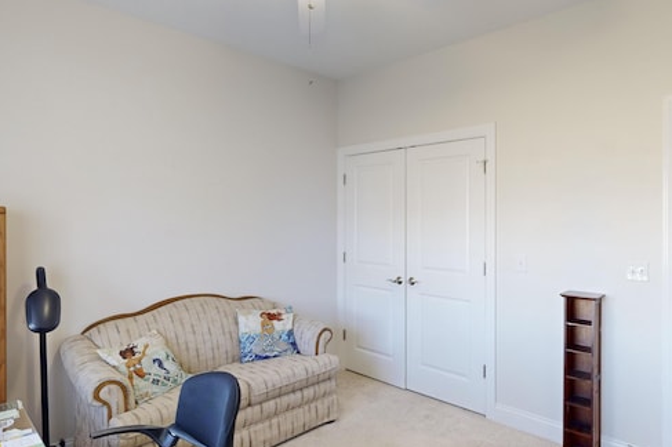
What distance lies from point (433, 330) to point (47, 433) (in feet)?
8.66

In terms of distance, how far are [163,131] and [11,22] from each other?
1.00 metres

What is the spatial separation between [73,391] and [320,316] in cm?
207

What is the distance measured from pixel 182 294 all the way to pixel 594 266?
9.27ft

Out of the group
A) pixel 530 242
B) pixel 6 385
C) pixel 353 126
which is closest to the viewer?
pixel 6 385

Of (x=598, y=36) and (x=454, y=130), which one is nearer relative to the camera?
(x=598, y=36)

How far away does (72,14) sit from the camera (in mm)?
2878

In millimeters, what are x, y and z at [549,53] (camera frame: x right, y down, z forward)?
(1438, -1144, 2939)

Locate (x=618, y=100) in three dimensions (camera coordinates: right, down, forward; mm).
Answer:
(1725, -753, 2647)

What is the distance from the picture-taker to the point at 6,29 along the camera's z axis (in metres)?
2.67

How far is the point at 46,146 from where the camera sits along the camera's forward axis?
282 cm

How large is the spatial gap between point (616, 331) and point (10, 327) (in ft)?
11.7

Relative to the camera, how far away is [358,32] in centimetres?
323

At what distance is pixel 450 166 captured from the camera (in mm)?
3541

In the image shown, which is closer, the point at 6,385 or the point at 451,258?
the point at 6,385

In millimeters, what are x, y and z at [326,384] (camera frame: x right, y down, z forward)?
(-61, 1140, 3247)

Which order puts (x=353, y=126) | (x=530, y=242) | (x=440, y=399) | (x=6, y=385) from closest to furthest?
1. (x=6, y=385)
2. (x=530, y=242)
3. (x=440, y=399)
4. (x=353, y=126)

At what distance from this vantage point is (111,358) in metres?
2.69

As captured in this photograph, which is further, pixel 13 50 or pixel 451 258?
pixel 451 258

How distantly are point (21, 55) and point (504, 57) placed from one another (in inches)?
121

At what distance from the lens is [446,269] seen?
360cm

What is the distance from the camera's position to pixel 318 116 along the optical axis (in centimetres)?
426

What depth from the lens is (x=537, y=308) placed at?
3041 mm
